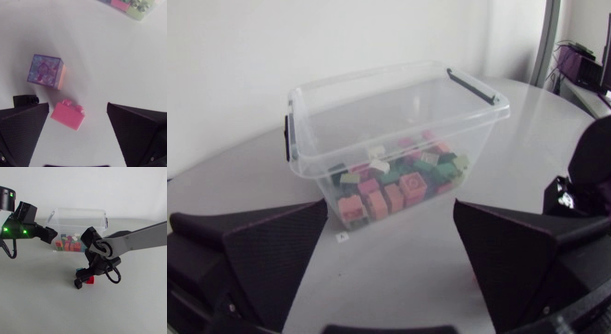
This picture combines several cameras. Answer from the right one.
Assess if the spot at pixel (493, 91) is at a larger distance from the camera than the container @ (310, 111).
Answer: no
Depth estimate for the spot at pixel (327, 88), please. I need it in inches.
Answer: 11.8in
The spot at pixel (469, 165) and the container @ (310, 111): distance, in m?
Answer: 0.271m
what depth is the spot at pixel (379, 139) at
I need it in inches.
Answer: 7.5in
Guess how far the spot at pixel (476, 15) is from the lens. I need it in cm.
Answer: 61.6cm
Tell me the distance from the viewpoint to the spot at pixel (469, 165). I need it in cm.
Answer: 32.8cm
